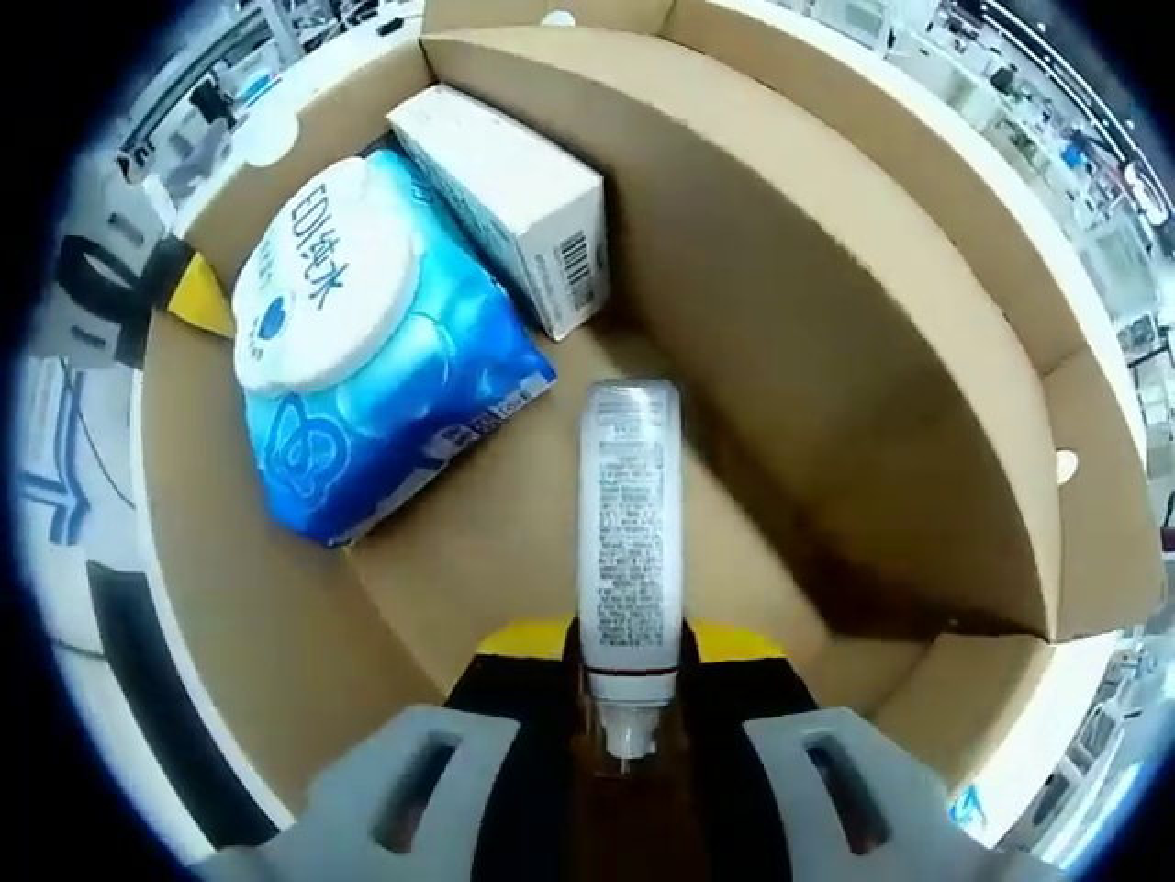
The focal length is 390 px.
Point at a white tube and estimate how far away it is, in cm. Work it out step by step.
Pixel: (630, 430)
Edge pixels: (579, 570), (682, 570)
Apparent size = 682 − 579 = 103 px
Physical size ≈ 2.7 cm
Distance = focal length × physical size ÷ apparent size = 390 × 2.7 ÷ 103 = 10.2 cm
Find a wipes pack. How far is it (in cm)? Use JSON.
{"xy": [386, 353], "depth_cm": 8.1}
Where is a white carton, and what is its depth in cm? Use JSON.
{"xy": [520, 193], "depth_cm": 7.7}
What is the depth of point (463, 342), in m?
0.087
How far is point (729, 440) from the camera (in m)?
0.128
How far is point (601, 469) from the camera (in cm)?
10.2
